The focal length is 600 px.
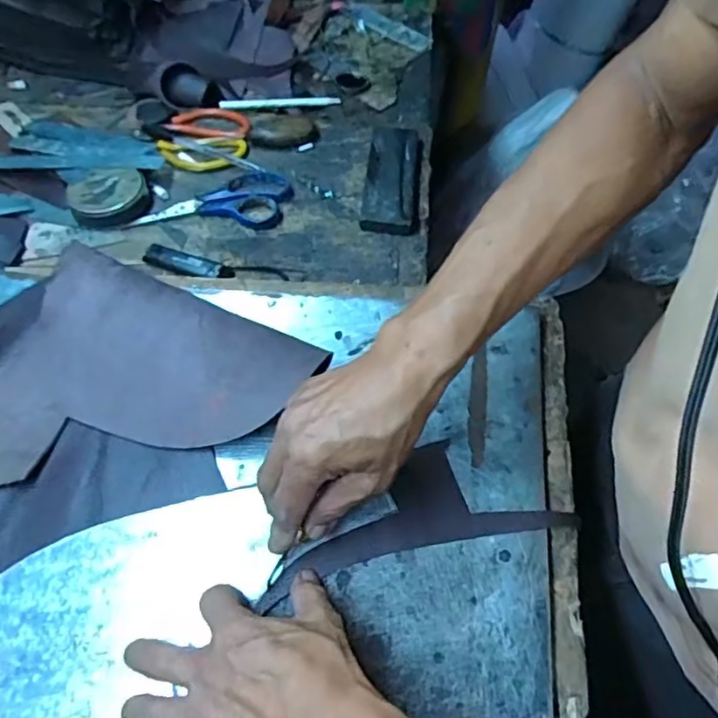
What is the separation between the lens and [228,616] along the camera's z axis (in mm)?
330

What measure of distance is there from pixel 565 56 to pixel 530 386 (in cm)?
176.9

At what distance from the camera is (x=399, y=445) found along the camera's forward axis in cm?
35.3

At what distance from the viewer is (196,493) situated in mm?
433

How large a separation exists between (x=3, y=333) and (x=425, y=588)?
39.9 centimetres

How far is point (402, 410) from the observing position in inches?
13.71

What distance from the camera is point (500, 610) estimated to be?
386 millimetres

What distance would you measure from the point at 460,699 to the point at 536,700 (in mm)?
45

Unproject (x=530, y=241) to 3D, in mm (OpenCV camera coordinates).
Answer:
(101, -69, 354)

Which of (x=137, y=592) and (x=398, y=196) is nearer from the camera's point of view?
(x=137, y=592)

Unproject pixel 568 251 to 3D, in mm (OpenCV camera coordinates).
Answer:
(126, -65, 365)

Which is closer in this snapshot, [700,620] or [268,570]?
[700,620]

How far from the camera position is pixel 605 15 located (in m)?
1.757

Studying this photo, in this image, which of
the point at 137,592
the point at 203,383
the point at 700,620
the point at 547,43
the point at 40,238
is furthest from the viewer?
the point at 547,43

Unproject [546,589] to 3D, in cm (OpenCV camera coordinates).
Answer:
(12.1, 14.8, 38.9)

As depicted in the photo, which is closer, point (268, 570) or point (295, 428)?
point (295, 428)

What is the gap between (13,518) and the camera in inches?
16.85

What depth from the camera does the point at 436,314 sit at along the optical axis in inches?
14.02

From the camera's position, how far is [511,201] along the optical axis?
1.198ft

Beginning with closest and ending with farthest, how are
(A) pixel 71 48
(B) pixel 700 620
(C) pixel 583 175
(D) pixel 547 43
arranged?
(B) pixel 700 620 < (C) pixel 583 175 < (A) pixel 71 48 < (D) pixel 547 43

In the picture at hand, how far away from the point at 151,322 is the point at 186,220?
19.5 cm

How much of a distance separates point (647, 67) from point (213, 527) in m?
0.393

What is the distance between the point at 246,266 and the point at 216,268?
29 millimetres
